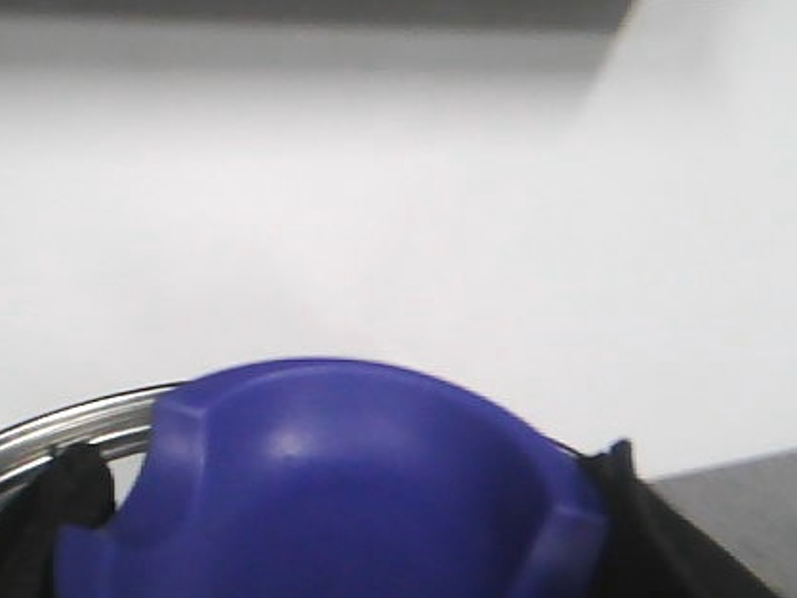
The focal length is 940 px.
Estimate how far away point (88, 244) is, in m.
0.386
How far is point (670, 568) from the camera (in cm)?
8.5
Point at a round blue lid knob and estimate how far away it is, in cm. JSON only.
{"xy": [346, 553], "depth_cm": 11.1}
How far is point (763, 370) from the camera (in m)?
0.593
